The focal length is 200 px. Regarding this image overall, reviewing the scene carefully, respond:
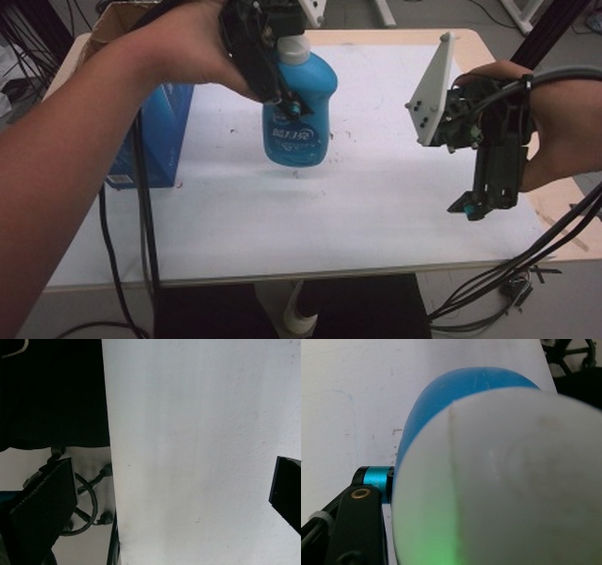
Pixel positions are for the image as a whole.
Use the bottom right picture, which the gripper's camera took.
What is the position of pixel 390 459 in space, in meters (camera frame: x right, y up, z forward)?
(-0.085, -0.010, 0.285)

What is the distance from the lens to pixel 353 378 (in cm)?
31.7

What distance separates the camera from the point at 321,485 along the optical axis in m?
0.281

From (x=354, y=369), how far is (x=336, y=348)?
53 millimetres

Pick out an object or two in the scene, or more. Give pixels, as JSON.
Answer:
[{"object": "white cap", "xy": [524, 480]}]

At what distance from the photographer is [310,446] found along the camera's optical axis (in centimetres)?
29.5

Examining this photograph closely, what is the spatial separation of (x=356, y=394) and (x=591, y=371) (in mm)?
439

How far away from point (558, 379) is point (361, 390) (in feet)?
1.223

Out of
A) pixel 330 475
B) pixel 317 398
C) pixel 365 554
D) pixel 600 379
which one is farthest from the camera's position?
pixel 600 379

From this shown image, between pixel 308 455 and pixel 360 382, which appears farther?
pixel 360 382

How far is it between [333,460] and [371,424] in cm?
7.3

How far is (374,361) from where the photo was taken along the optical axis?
12.67 inches

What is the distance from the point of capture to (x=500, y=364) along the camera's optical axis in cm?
30.8

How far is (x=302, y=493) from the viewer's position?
28.0 cm

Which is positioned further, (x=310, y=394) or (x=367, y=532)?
(x=310, y=394)

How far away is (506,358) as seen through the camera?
31.0 centimetres

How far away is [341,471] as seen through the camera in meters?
0.284

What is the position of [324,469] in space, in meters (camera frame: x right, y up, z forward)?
(-0.177, -0.024, 0.286)
